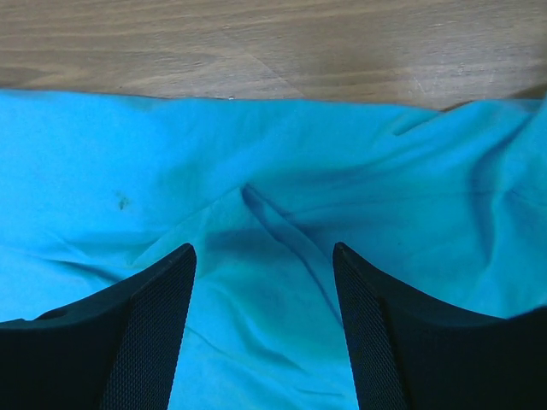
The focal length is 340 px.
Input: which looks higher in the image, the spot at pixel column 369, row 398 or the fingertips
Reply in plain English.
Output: In the image, the fingertips appear higher than the spot at pixel column 369, row 398.
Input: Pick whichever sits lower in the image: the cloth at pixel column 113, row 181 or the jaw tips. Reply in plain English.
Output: In the image, the jaw tips appear lower than the cloth at pixel column 113, row 181.
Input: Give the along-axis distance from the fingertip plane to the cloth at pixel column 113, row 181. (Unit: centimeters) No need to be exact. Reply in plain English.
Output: 5 cm from the fingertips.
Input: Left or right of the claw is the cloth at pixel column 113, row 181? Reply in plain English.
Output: Left, judging by the image.
